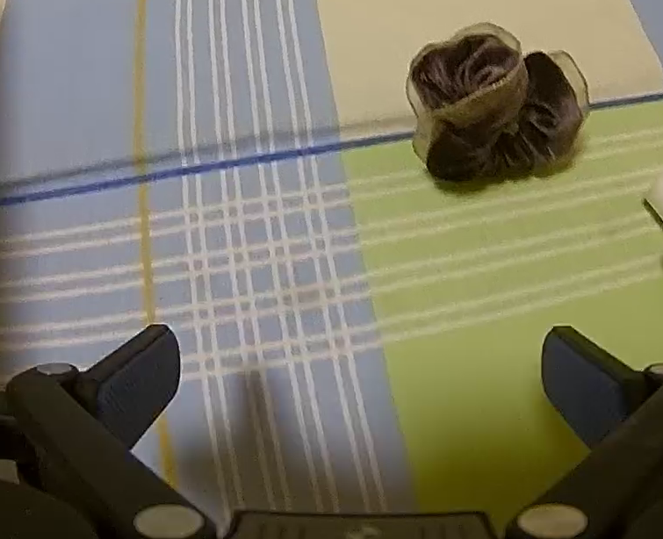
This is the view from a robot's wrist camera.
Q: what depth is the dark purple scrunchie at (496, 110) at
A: Roughly 19.4cm
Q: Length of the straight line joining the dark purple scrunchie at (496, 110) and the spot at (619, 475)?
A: Roughly 14.5cm
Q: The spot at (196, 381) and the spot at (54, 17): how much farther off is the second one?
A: Roughly 4.6cm
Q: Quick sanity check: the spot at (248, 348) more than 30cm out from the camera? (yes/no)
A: No
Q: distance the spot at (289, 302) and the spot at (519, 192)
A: Roughly 9.3cm
